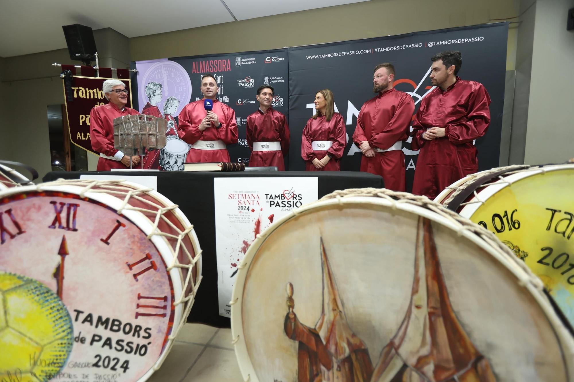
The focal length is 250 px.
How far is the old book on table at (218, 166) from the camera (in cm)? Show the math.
Opposite edges: (183, 167), (245, 166)
Physical size ≈ 26.6 cm
Size in pixels = √((245 − 183)² + (167 − 166)²) = 62 px
Depth = focal length × physical size / size in pixels = 250 × 26.6 / 62 = 107.3 cm
